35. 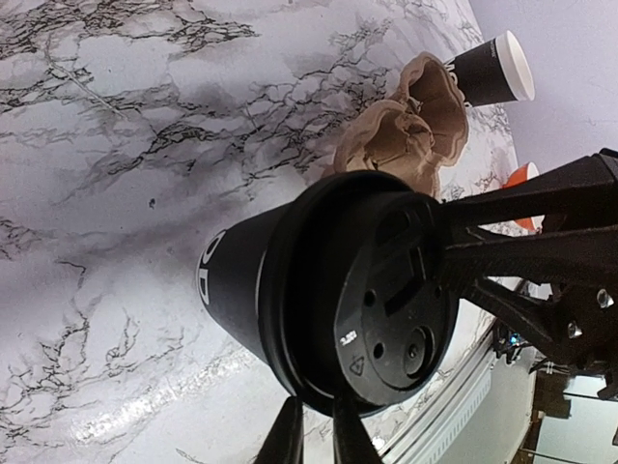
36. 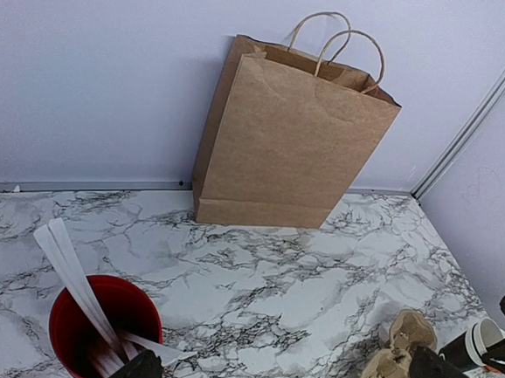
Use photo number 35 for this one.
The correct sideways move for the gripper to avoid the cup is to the left.
